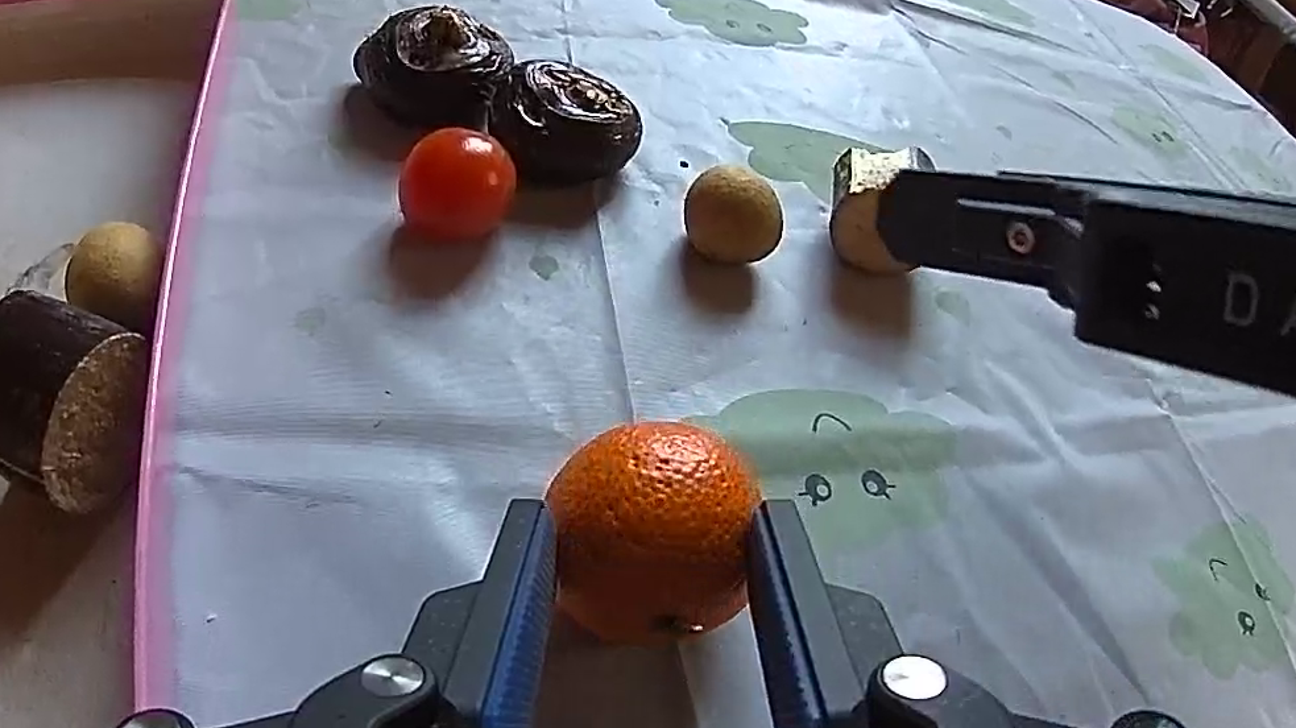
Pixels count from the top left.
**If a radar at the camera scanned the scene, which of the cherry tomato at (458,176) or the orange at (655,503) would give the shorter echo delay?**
The orange

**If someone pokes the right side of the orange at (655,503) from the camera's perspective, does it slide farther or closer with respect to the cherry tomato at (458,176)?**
Closer

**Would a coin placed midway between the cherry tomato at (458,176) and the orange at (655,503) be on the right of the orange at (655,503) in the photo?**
No

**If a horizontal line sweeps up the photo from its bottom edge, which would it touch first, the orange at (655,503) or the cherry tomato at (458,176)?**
The orange

